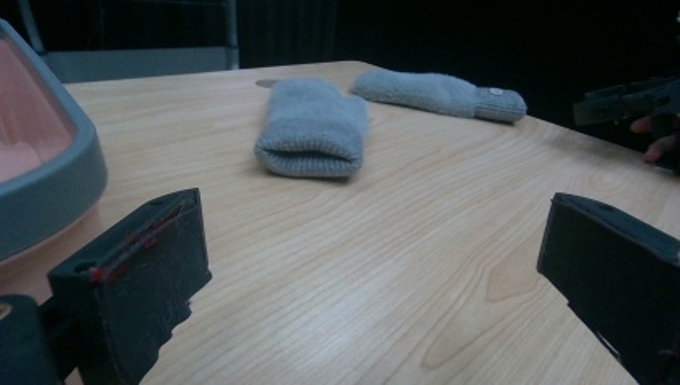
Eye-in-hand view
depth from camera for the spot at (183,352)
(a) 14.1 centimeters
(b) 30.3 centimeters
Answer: a
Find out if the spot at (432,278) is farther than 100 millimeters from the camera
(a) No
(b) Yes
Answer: b
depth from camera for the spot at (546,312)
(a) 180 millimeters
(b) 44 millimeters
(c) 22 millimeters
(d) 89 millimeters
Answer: a
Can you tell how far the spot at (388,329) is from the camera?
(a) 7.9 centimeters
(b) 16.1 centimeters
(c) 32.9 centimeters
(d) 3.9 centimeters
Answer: b
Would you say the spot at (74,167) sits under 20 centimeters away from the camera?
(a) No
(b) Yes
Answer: b
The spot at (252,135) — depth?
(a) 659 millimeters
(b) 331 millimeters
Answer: b
